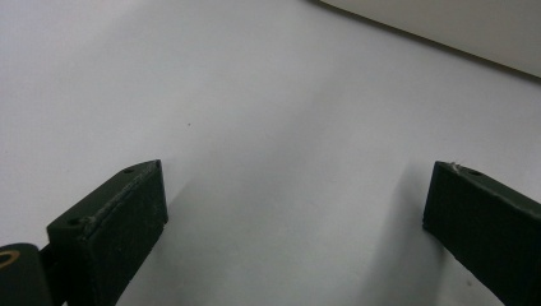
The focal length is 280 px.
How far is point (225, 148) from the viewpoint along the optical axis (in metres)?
0.11

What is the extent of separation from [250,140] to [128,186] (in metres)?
0.05

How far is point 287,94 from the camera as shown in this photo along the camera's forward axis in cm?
11.4

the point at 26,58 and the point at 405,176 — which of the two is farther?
the point at 26,58

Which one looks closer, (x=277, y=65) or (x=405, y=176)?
(x=405, y=176)

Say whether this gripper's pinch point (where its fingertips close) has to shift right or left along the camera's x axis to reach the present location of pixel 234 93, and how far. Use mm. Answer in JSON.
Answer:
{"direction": "left", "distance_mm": 25}

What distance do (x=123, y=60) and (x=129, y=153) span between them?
0.06m

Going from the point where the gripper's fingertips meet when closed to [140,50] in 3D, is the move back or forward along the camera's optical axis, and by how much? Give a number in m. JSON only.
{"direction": "forward", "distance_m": 0.027}

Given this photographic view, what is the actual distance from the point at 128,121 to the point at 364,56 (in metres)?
0.11

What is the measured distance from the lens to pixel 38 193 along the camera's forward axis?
9.5cm

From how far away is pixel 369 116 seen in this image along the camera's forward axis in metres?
0.11

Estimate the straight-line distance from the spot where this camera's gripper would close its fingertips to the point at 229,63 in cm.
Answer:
5.9

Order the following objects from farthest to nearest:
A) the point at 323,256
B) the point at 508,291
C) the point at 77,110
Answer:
the point at 77,110 > the point at 323,256 > the point at 508,291

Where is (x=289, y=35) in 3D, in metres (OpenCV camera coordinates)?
(0.010, -0.060, 0.141)

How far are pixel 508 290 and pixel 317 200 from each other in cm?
5.1

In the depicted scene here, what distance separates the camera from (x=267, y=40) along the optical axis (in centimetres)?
14.1

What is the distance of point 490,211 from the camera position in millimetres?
67

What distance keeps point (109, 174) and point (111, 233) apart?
0.144 feet

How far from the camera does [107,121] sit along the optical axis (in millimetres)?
107

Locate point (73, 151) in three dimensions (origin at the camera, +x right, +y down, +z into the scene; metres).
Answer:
(-0.073, -0.001, 0.102)

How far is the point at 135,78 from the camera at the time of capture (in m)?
0.13

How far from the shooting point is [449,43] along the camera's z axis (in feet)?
0.40

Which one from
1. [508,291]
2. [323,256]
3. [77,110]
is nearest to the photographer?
[508,291]

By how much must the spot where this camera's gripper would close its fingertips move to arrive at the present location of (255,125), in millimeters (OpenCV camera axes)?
(-16, -18, 0)

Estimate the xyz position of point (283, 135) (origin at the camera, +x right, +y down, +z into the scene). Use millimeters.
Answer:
(6, -7, 108)

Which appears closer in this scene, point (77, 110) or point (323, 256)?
point (323, 256)

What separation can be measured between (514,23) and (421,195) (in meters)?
0.09
